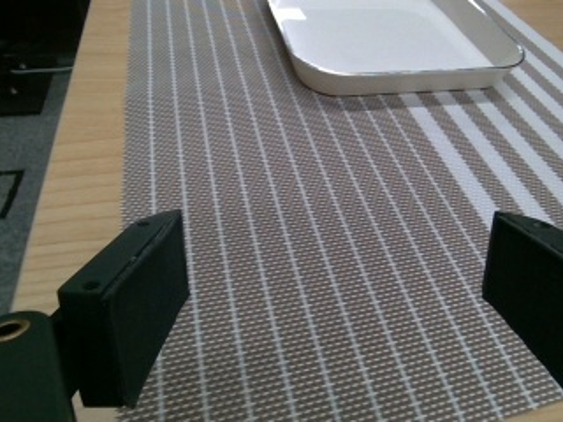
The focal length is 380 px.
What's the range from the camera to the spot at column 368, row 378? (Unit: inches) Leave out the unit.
4.9
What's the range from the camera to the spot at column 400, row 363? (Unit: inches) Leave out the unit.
5.0
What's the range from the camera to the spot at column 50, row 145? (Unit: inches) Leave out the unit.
42.1
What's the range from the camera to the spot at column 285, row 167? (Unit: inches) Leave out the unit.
7.1
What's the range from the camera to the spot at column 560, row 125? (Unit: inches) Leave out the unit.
8.4
